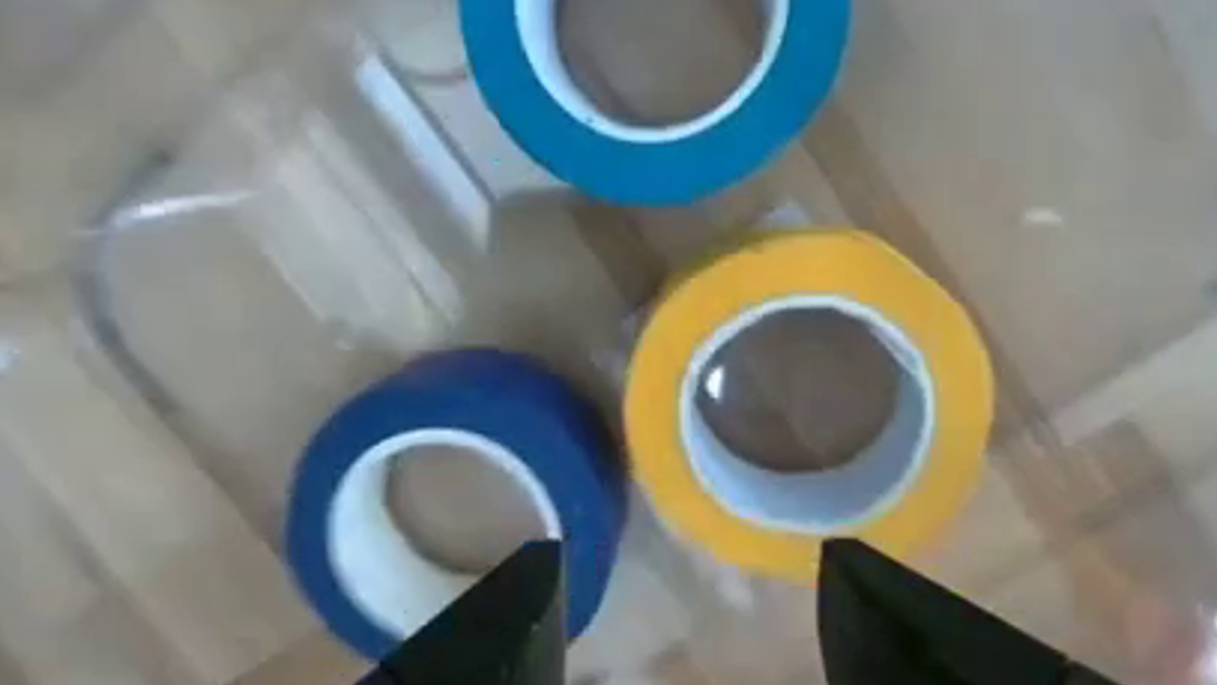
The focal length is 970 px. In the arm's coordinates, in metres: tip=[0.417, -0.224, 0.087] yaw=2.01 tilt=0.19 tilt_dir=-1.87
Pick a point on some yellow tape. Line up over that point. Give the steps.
Yellow tape: at (752, 513)
Going straight down, the gripper lands at: (727, 401)
Gap right in the picture: about 0.005 m
Gap up in the picture: about -0.015 m
Picture right, in the arm's axes = (cos(yaw), sin(yaw)) = (cos(2.01), sin(2.01)) = (-0.425, 0.905)
Picture up, in the arm's axes = (-sin(yaw), cos(yaw)) = (-0.905, -0.425)
Move = gap right * picture right + gap up * picture up = 0.005 * (-0.425, 0.905) + (-0.015) * (-0.905, -0.425) = (0.011, 0.011) m
Target = tip + move = (0.417, -0.224) + (0.011, 0.011) = (0.428, -0.213) m
Distance to move = sqrt(0.011^2 + 0.011^2) = 0.016 m
Lined up before moving (within 0.02 m)? 0.016 < 0.02, so yes
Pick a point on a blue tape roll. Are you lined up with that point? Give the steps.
Blue tape roll: at (638, 166)
Going straight down, the gripper lands at: (727, 401)
Gap right in the picture: about -0.015 m
Gap up in the picture: about 0.046 m
Picture right, in the arm's axes = (cos(yaw), sin(yaw)) = (cos(2.01), sin(2.01)) = (-0.425, 0.905)
Picture up, in the arm's axes = (-sin(yaw), cos(yaw)) = (-0.905, -0.425)
Move = gap right * picture right + gap up * picture up = -0.015 * (-0.425, 0.905) + 0.046 * (-0.905, -0.425) = (-0.035, -0.033) m
Target = tip + move = (0.417, -0.224) + (-0.035, -0.033) = (0.382, -0.257) m
Distance to move = sqrt((-0.035)^2 + (-0.033)^2) = 0.048 m
Lined up (within 0.02 m)? 0.048 >= 0.02, so no
